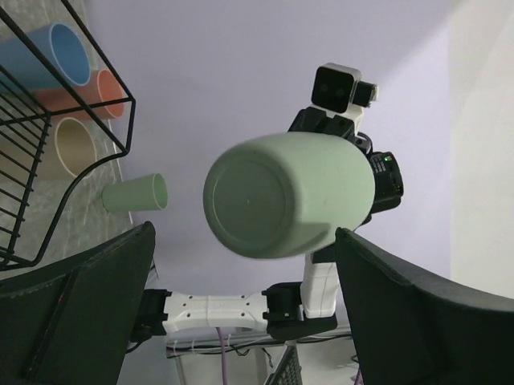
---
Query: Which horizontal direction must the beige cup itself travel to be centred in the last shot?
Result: right
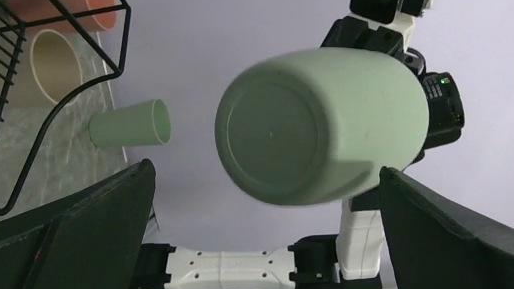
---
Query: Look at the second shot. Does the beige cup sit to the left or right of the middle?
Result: left
